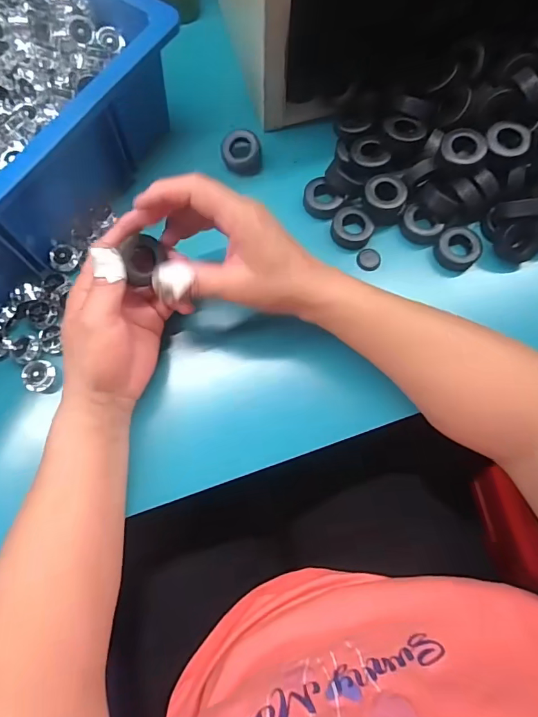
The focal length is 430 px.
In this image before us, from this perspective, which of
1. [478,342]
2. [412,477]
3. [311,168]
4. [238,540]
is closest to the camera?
[478,342]

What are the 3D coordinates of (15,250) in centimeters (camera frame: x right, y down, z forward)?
(-20.2, -8.7, 32.8)

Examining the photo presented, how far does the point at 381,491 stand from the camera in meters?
0.516

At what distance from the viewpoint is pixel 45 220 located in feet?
1.121

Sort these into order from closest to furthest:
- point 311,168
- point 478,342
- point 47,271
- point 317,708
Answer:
point 317,708 → point 478,342 → point 47,271 → point 311,168

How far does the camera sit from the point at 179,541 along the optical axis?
557mm

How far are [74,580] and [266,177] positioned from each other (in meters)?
0.374

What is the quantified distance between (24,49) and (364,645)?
533mm

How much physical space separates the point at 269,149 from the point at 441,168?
0.543ft

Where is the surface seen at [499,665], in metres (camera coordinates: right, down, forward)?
(0.121, 0.162, 0.251)

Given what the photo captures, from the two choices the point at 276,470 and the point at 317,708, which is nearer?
the point at 317,708

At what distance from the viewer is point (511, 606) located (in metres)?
0.282

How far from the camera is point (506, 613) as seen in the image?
279mm

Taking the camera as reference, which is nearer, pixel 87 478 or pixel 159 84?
pixel 87 478

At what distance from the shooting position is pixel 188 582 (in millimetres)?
542

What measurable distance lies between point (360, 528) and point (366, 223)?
345mm

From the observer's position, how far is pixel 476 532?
0.456 meters

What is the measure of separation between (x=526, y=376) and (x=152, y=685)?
489mm

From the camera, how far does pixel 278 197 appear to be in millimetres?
422

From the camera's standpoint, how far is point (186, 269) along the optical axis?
0.294m

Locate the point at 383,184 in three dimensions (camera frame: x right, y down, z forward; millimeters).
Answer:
(103, -160, 390)

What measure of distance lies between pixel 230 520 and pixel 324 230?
1.244ft
